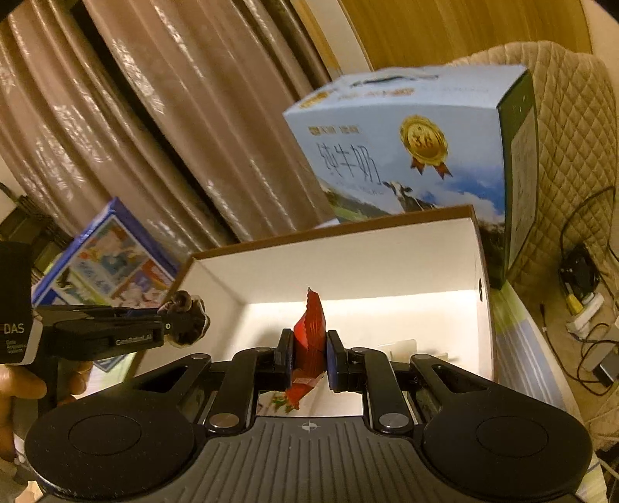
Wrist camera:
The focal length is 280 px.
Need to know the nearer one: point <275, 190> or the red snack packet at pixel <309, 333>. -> The red snack packet at pixel <309, 333>.
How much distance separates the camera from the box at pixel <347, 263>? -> 30.1 centimeters.
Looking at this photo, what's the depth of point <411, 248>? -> 25.8 centimeters.
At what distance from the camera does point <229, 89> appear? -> 104.1 centimeters.
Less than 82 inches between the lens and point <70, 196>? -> Yes.
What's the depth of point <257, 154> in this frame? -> 125.1 centimeters.
